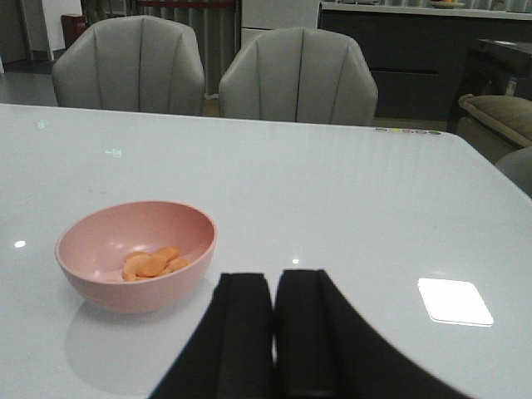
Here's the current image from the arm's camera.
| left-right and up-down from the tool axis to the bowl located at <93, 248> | 158 mm left, then 109 mm down |
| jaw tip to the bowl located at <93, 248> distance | 298 mm |
